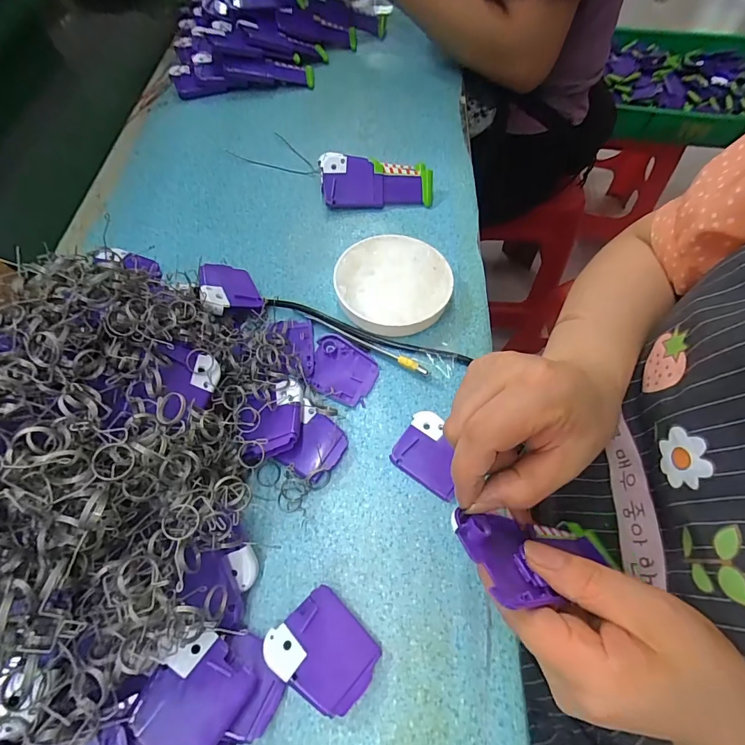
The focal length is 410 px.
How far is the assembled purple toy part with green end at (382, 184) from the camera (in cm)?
45.7
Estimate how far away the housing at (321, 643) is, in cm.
25.4
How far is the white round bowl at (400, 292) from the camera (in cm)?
38.3
